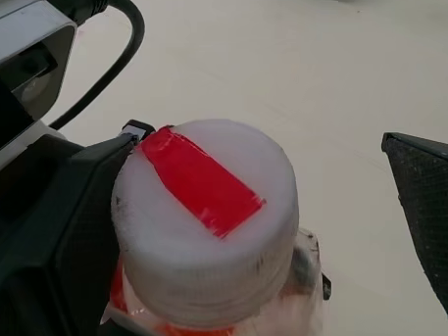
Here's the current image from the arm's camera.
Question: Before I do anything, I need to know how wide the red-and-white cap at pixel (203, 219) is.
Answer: Roughly 0.039 m.

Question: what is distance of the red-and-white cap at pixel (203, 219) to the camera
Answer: That's 0.079 m.

